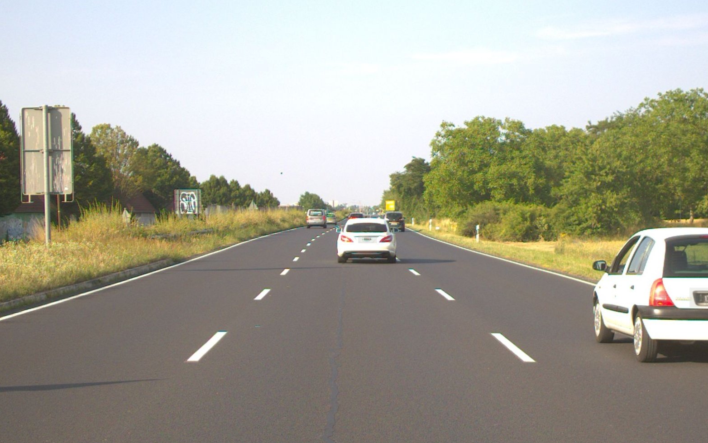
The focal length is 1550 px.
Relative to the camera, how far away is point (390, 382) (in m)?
14.4

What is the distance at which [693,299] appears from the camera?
14966 millimetres

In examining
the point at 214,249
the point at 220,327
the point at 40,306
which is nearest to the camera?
the point at 220,327

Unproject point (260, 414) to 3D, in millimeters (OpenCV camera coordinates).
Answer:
(-732, 1499, 12114)

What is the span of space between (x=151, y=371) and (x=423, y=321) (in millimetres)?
7866

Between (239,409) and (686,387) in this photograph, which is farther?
(686,387)

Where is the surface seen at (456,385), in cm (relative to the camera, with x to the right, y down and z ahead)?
(94, 149, 1416)

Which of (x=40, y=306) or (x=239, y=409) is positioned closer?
(x=239, y=409)

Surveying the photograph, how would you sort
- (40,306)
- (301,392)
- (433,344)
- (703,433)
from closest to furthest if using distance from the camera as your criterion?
(703,433)
(301,392)
(433,344)
(40,306)

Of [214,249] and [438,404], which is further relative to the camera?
[214,249]

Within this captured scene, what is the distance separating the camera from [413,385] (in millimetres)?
14156

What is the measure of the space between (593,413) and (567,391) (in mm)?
1708

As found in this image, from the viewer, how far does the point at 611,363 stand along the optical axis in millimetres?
16246

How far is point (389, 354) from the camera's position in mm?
17026

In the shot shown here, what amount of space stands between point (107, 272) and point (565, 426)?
23336 mm

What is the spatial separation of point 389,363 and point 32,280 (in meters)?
12.5

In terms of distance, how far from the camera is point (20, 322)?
22165 millimetres

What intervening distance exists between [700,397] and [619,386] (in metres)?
1.33

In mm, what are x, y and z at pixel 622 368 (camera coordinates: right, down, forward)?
(2741, 1492, 15767)

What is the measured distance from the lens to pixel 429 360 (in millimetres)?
16666

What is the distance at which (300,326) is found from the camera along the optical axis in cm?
2140

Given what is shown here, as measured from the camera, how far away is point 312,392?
44.5ft

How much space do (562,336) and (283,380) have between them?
20.4ft
